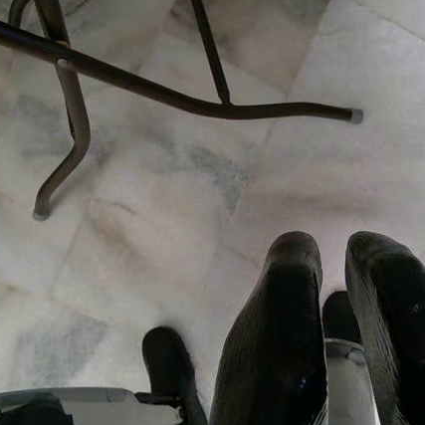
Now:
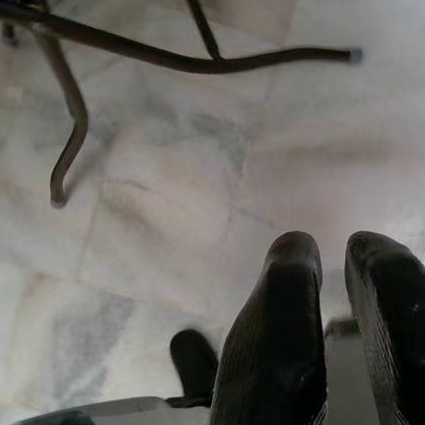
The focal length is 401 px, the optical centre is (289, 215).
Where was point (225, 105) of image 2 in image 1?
[225, 142]
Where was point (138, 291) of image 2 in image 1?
[113, 316]
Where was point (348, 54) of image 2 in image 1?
[350, 114]
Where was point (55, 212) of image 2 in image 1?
[35, 224]
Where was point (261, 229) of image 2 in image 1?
[246, 269]
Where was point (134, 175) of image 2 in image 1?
[125, 198]
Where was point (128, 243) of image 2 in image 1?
[109, 266]
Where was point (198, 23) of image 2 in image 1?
[213, 66]
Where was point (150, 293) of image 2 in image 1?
[126, 320]
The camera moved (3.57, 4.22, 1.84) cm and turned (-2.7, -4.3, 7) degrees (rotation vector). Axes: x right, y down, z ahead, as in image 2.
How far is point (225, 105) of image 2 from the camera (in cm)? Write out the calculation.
In image 1: (225, 142)
Lens distortion: small
With the camera's turn undone = (225, 142) rotated by (2.7, 4.3, -7) degrees = (246, 130)
Parallax in y = 130 − 105 = 25 px
Pixels from centre = 130 − 215 = -85 px
Depth = (focal length × move down − pixels from centre × move ahead) / parallax = (401 × 4.22 − (-85) × 1.84) / 25 = (1692.22 − (-156.4)) / 25 = 1848.62 / 25 = 73.9 cm
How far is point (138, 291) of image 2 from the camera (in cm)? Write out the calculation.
In image 1: (113, 316)
Lens distortion: small
With the camera's turn undone = (113, 316) rotated by (2.7, 4.3, -7) degrees = (161, 312)
Parallax in x = 161 − 138 = 23 px
Pixels from centre = 161 − 289 = -128 px
Depth = (focal length × move right − pixels from centre × move ahead) / parallax = (401 × 3.57 − (-128) × 1.84) / 23 = (1431.57 − (-235.52)) / 23 = 1667.09 / 23 = 72.5 cm
